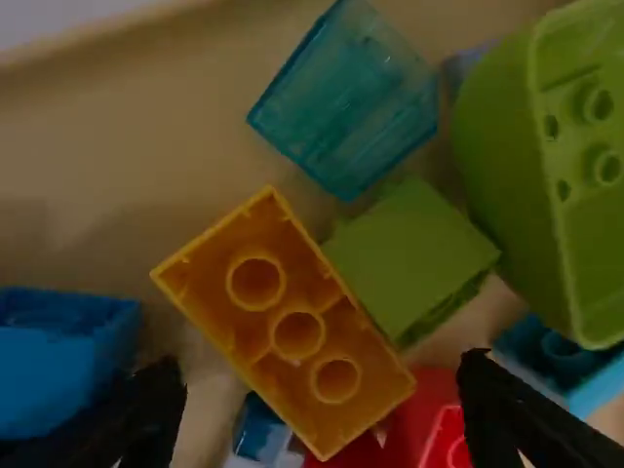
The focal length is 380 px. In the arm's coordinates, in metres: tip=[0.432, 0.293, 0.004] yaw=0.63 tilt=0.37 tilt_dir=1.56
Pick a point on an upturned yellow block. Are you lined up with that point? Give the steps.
Upturned yellow block: at (278, 335)
Going straight down, the gripper lands at: (321, 374)
Offset right in the image ≈ -0.010 m
Offset up in the image ≈ 0.011 m
Image right, in the arm's axes = (cos(yaw), sin(yaw)) = (cos(0.63), sin(0.63)) = (0.808, 0.589)
Image up, in the arm's axes = (-sin(yaw), cos(yaw)) = (-0.589, 0.808)
Move = offset right · image right + offset up · image up = -0.010 · (0.808, 0.589) + 0.011 · (-0.589, 0.808) = (-0.015, 0.003) m
Goal = tip + move = (0.432, 0.293) + (-0.015, 0.003) = (0.417, 0.296) m
Length of the move = √((-0.015)² + 0.003²) = 0.015 m
Lined up (within 0.02 m)? 0.015 < 0.02, so yes
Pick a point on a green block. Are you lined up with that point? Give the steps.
Green block: at (414, 258)
Going straight down, the gripper lands at: (321, 374)
Offset right in the image ≈ 0.022 m
Offset up in the image ≈ 0.030 m
Image right, in the arm's axes = (cos(yaw), sin(yaw)) = (cos(0.63), sin(0.63)) = (0.808, 0.589)
Image up, in the arm's axes = (-sin(yaw), cos(yaw)) = (-0.589, 0.808)
Move = offset right · image right + offset up · image up = 0.022 · (0.808, 0.589) + 0.030 · (-0.589, 0.808) = (0.000, 0.037) m
Goal = tip + move = (0.432, 0.293) + (0.000, 0.037) = (0.432, 0.330) m
Length of the move = √(0.000² + 0.037²) = 0.037 m
Lined up (within 0.02 m)? 0.037 ≥ 0.02, so no
